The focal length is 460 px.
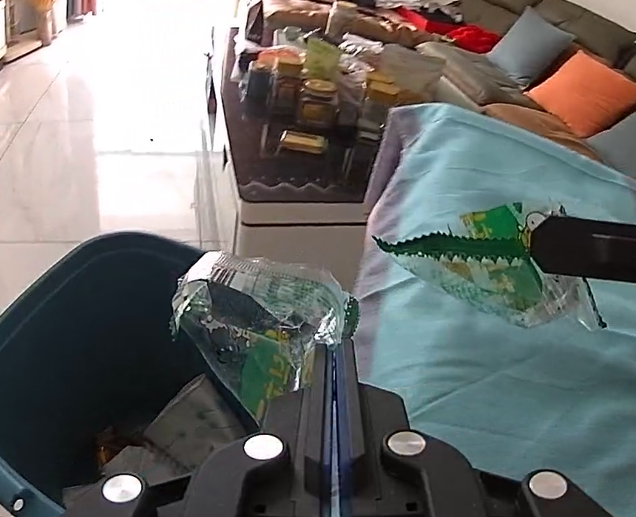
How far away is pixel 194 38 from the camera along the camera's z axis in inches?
104.26

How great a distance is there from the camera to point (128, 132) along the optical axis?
64.83 inches

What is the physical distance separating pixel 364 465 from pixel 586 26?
2499 millimetres

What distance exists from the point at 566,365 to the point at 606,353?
1.47 inches

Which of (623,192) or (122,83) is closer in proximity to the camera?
(623,192)

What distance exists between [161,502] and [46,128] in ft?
6.324

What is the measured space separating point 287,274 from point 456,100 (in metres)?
1.994

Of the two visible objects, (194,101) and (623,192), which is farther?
(194,101)

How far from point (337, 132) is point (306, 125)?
76 mm

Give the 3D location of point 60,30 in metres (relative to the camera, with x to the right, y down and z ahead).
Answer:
(-1.771, -1.520, 2.451)

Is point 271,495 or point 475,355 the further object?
point 475,355

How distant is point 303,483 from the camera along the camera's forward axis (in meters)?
0.071

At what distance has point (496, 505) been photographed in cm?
6.7

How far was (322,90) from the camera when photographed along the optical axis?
99.5cm

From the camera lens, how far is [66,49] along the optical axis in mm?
2239

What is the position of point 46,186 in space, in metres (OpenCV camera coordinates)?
(-0.905, -0.228, 1.307)

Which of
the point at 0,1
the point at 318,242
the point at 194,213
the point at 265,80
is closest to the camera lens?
the point at 318,242

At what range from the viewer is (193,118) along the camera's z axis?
1834mm

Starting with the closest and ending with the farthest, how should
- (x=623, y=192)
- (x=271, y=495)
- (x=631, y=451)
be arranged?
1. (x=271, y=495)
2. (x=631, y=451)
3. (x=623, y=192)

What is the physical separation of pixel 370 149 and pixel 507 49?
1.535 meters

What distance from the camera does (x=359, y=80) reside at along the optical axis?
1.042 meters

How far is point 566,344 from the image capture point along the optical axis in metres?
0.219

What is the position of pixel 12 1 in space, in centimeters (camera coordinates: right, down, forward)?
(-189.6, -154.4, 198.9)
